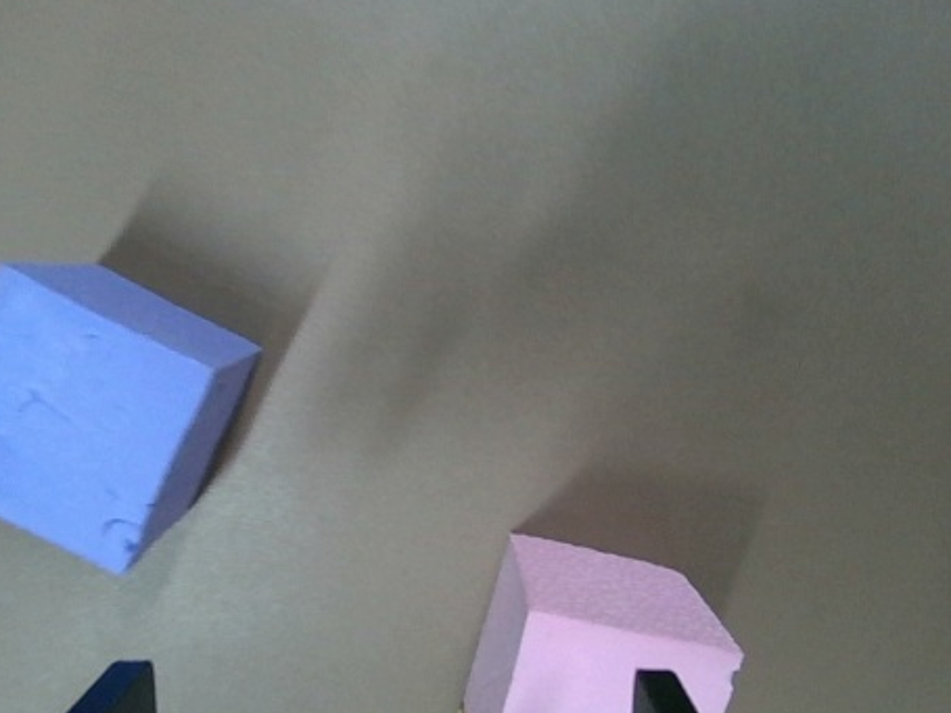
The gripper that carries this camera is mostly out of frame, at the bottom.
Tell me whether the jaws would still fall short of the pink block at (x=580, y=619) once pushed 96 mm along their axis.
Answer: No
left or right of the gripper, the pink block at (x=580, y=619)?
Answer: right
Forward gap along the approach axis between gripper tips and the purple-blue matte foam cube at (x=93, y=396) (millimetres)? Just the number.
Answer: 45
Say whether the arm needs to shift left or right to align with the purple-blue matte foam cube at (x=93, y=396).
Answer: left
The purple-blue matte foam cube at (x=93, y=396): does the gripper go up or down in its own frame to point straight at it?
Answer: up
